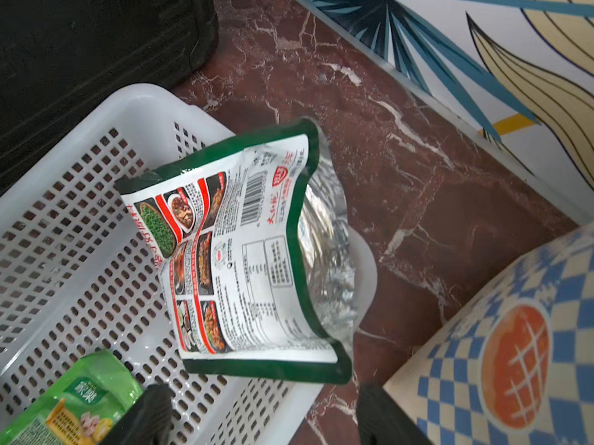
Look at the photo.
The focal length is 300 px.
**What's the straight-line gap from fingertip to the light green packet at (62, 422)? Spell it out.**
Twenty-five centimetres

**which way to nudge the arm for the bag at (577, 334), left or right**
Right

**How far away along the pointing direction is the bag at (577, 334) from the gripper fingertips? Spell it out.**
Two centimetres

